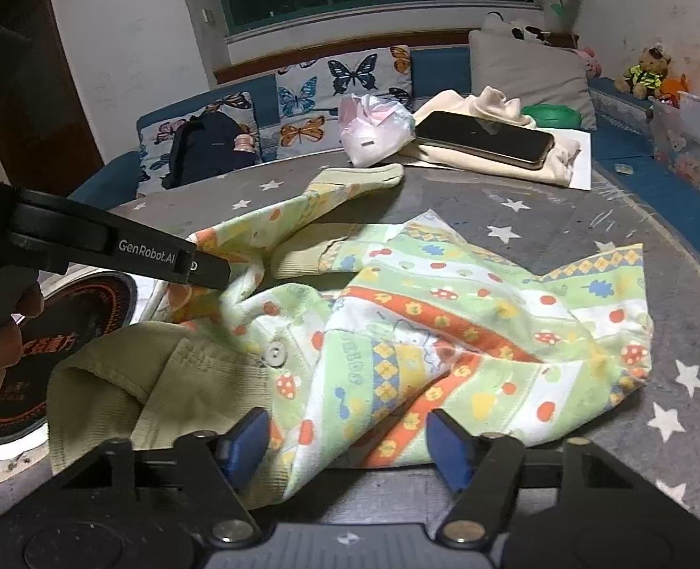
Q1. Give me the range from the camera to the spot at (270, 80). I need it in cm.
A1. 165.9

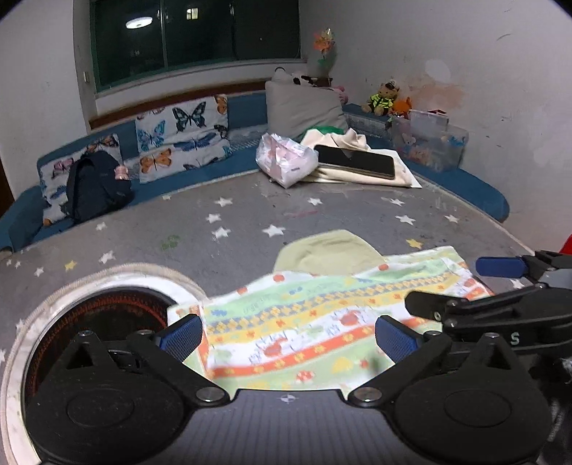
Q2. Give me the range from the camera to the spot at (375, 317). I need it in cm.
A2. 20.9

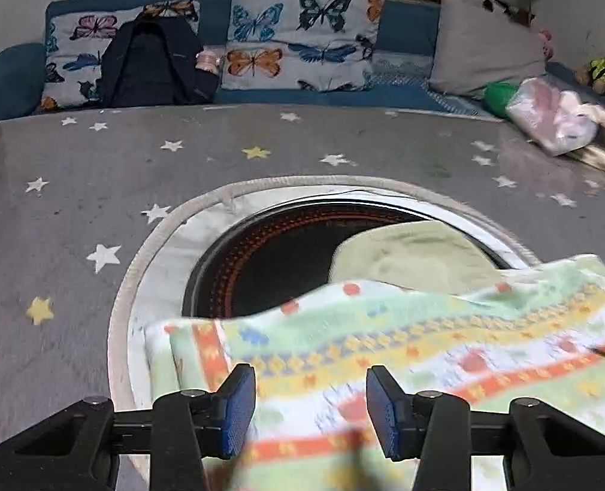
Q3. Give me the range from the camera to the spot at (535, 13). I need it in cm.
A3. 208.8

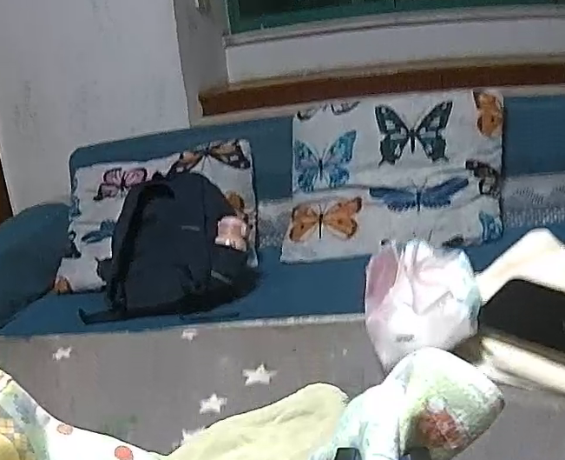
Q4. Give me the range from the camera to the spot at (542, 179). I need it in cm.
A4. 181.0

